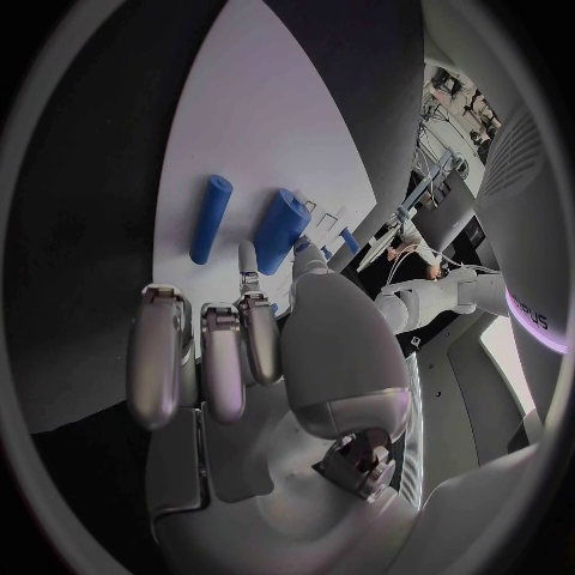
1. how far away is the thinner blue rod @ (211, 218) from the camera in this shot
About 8.3 cm from the camera.
